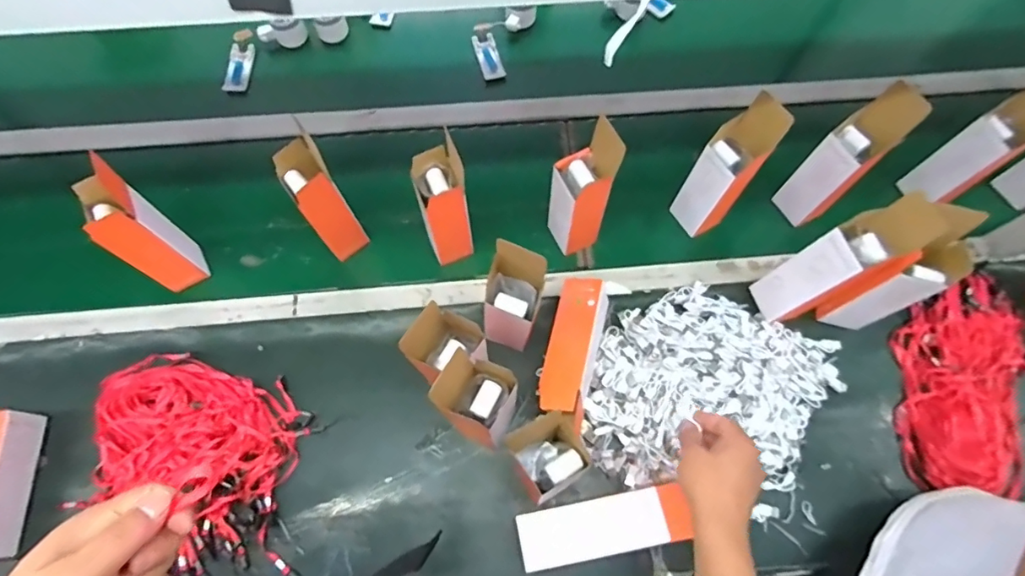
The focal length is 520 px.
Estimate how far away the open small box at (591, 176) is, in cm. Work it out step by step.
Opposite edges: (605, 116), (561, 251)
Real size ≈ 20.2 cm
Apparent size = √((605 − 561)² + (251 − 116)²) = 142 px
Depth = focal length × real size / apparent size = 520 × 20.2 / 142 = 74.0 cm
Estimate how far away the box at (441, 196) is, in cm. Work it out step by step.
Opposite edges: (429, 148), (462, 259)
Real size ≈ 16.7 cm
Apparent size = √((462 − 429)² + (259 − 148)²) = 116 px
Depth = focal length × real size / apparent size = 520 × 16.7 / 116 = 74.9 cm
